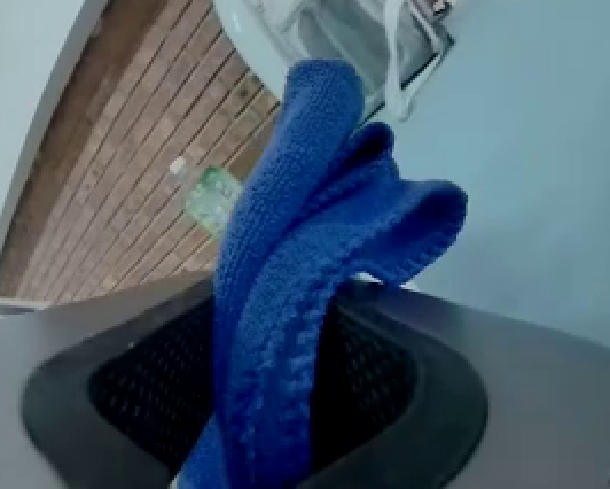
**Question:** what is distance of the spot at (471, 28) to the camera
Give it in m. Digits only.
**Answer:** 0.376

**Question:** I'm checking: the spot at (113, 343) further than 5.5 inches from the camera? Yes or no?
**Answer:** No.

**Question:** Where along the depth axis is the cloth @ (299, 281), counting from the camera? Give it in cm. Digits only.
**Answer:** 9.2

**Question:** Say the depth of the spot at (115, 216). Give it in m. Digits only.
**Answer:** 1.182

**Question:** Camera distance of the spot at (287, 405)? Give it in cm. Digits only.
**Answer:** 9.8

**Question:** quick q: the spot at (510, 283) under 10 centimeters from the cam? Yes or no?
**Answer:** No.

